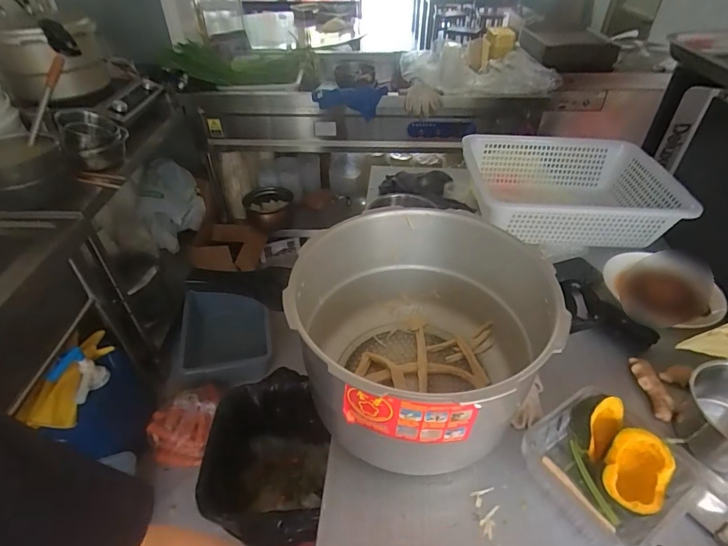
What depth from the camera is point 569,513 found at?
535 mm

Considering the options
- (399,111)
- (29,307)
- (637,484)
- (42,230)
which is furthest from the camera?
(399,111)

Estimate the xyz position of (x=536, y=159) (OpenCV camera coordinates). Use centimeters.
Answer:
(44.2, -29.2, 109.3)

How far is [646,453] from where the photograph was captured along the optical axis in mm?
544

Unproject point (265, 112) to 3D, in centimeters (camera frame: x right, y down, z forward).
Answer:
(-38.1, -62.0, 165.0)

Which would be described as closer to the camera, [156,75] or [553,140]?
[553,140]

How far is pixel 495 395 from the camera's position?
0.42 m

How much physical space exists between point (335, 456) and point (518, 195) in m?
0.89

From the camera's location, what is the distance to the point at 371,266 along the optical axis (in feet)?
2.36

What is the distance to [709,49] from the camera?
3.112 feet

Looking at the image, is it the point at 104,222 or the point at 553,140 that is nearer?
the point at 553,140

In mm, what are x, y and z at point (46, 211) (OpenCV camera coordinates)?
(-806, -156, 1082)

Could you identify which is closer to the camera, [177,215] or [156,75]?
[156,75]

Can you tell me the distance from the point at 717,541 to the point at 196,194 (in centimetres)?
201.7

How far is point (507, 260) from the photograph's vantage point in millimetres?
627

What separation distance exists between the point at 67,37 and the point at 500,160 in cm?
124.7

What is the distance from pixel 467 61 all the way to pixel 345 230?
146.8cm

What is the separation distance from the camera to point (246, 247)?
77.49 inches

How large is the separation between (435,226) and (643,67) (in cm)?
168.7

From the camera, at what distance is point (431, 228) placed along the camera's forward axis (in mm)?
670

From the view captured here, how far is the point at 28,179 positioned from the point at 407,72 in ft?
4.48

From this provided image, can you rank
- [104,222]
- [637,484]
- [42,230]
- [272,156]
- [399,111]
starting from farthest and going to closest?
[272,156], [104,222], [399,111], [42,230], [637,484]

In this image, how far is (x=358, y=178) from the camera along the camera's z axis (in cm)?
219.7
